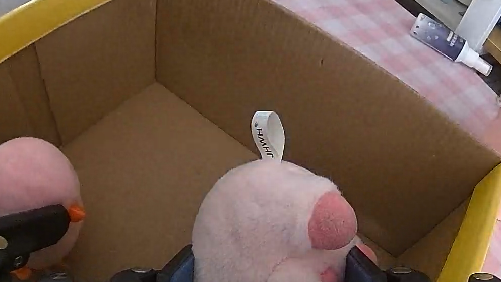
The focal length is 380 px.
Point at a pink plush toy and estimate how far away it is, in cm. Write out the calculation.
Position in the image: (275, 228)
Opposite edges: (195, 259), (343, 278)
Size in pixels = √((343 - 195)² + (278 - 259)²) = 149 px
True size ≈ 4.9 cm
Depth = focal length · true size / size in pixels = 380 · 4.9 / 149 = 12.5 cm
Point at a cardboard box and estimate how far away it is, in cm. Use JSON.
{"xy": [141, 66], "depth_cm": 26.7}
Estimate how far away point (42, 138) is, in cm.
21.8
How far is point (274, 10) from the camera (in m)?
0.190
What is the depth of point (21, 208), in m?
0.122
